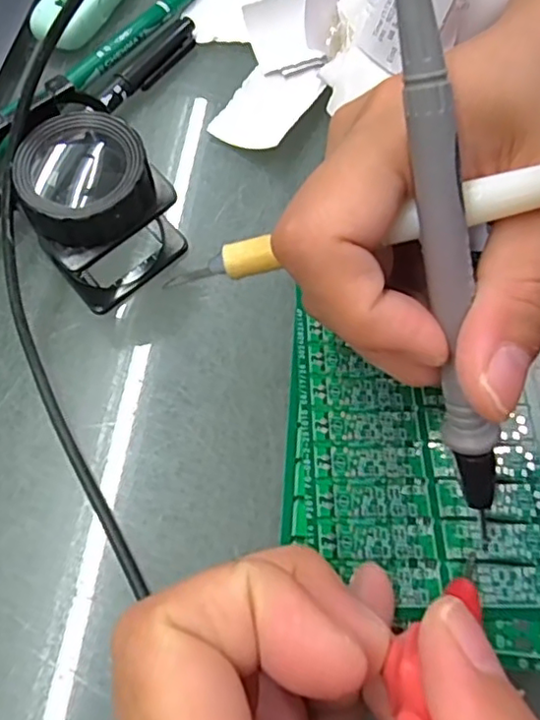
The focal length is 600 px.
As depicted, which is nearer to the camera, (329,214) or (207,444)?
(329,214)

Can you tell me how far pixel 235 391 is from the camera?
0.653 ft

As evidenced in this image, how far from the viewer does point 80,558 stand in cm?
18.4

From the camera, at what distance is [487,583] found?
17.6 centimetres

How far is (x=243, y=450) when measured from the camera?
19.3cm

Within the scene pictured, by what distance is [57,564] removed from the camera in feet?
0.601

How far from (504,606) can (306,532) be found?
51 millimetres

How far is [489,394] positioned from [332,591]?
5.1 centimetres

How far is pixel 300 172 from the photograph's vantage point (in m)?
0.225

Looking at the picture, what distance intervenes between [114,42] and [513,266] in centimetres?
19.2

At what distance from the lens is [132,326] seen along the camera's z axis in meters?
0.204

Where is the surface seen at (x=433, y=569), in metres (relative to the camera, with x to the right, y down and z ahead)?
(0.042, 0.050, 0.177)

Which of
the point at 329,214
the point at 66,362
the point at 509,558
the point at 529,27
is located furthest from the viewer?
the point at 66,362

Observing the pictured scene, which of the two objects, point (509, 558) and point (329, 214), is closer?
point (329, 214)

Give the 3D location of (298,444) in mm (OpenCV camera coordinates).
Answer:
(8, 21, 186)

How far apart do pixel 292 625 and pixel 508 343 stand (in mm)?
68

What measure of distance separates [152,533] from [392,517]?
0.067 meters

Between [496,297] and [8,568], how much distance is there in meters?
0.148

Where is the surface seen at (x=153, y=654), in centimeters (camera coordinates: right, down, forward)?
(-1.9, 4.4, 11.1)

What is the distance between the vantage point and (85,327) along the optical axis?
20.4 centimetres

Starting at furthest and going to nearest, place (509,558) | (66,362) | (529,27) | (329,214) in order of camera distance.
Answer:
1. (66,362)
2. (509,558)
3. (529,27)
4. (329,214)

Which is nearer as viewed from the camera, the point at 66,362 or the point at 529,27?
the point at 529,27

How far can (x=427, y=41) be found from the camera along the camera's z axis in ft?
0.359
